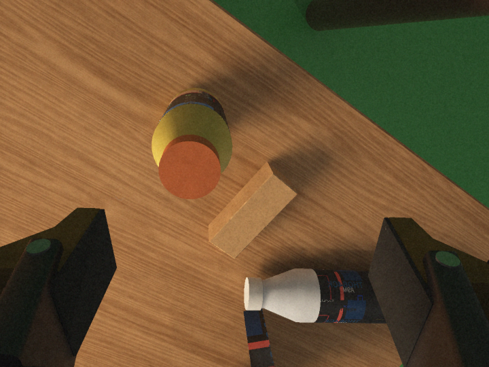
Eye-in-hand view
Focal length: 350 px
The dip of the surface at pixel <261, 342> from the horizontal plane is 90°.
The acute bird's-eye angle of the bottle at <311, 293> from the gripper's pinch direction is 5°.
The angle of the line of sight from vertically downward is 23°.
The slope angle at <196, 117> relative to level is 68°.
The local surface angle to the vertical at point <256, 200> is 90°.
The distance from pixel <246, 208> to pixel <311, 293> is 102mm.
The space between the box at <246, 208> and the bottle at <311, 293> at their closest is 31mm.
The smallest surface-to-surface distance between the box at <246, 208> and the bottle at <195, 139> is 49mm.
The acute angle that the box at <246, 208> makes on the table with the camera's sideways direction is 48°.
